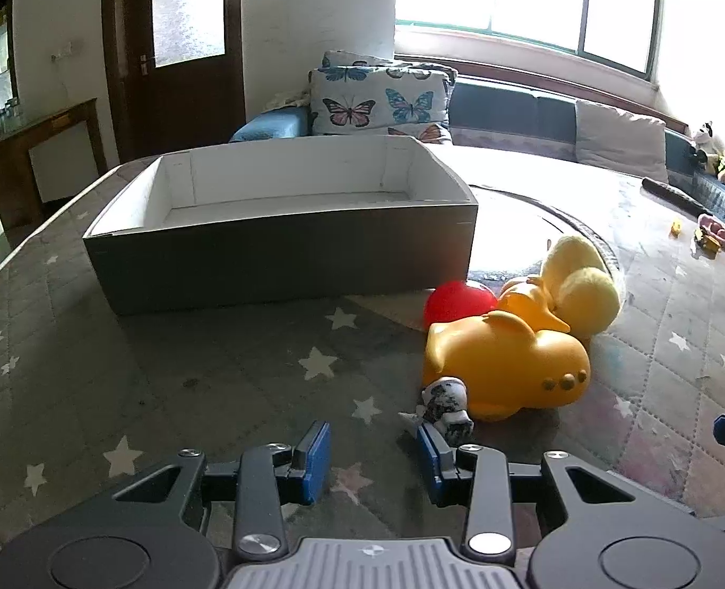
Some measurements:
> How long would a straight line from point (339, 435) to the box at (287, 259) be in cm? Roughly is fine. Just the number.
12
> How long would a straight line from the tabletop at (160, 365) to point (398, 343) be in cm? Roughly is fine. Just the number.
16
> How long would a straight line from the yellow submarine at (505, 365) to the red ball at (451, 302) be in cm? Roughly is fine. Just the number.
7
> How long would a straight line from point (102, 115) to point (463, 348) be in cm? Roughly is fine. Just the number.
259
> How long would a straight line from point (389, 92) to point (161, 138) be in cm? Roughly is fine. Just the number.
148
